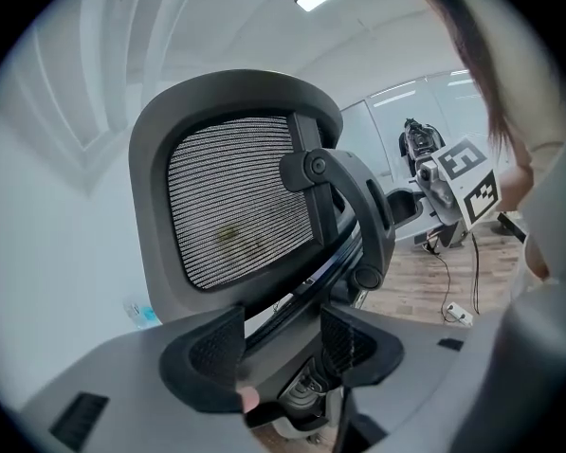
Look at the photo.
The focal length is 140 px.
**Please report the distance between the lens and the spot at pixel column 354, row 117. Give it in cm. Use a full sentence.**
Relative to the camera, the spot at pixel column 354, row 117 sits at a depth of 198.6 cm.

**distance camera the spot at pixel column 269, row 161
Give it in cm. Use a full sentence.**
From where the picture was taken, the spot at pixel column 269, row 161 is about 10.7 cm away.

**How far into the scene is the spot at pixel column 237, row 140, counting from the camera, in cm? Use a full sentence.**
The spot at pixel column 237, row 140 is at a depth of 9.6 cm.

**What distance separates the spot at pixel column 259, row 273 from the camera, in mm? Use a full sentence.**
The spot at pixel column 259, row 273 lies at roughly 97 mm from the camera.

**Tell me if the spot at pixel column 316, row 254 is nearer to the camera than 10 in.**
yes

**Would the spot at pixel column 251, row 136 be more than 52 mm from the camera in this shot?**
yes

